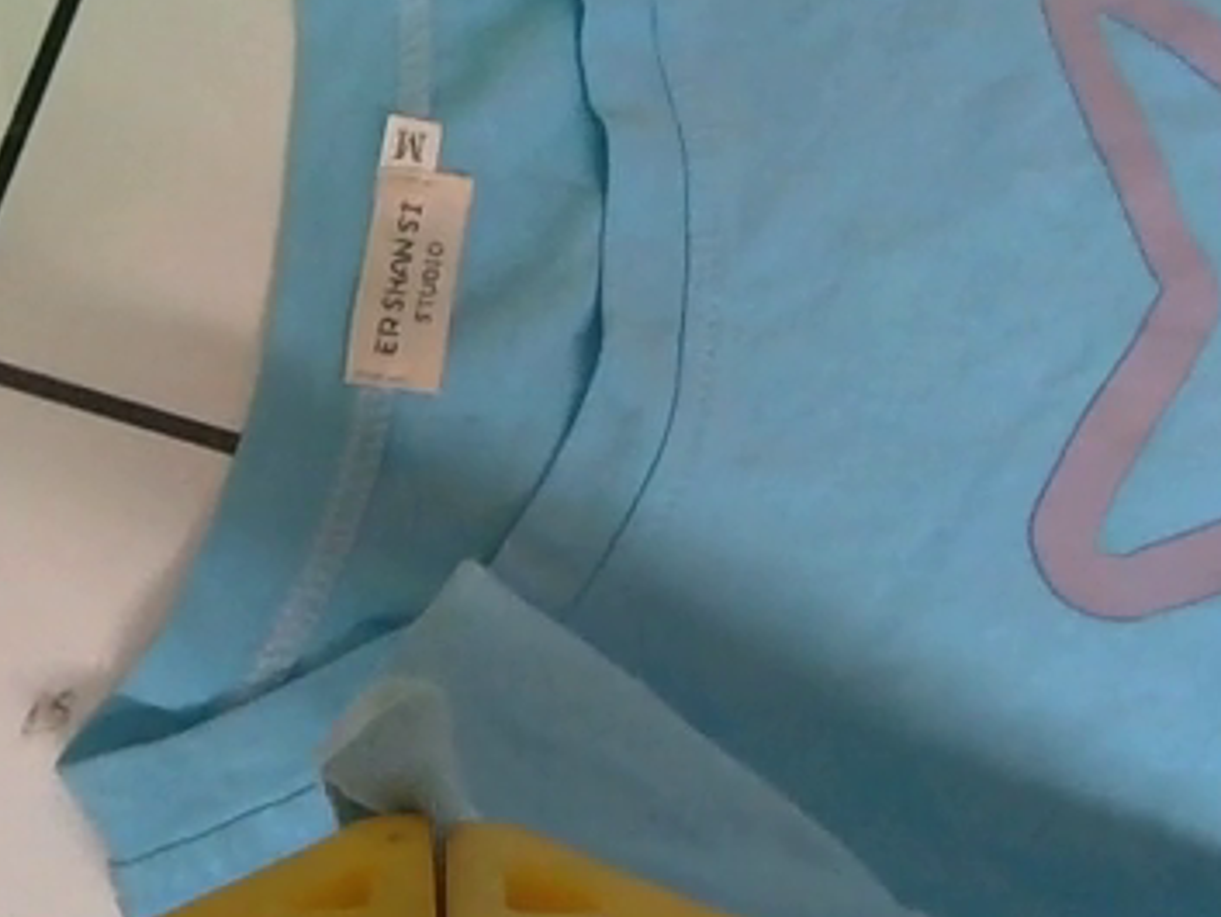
From this view, does the white care label @ (409,268) appear narrower than 3cm? -> Yes.
Keeping the camera still, which direction would the white care label @ (409,268) have to move to be centred left-to-right in the image? Answer left or right. -> right
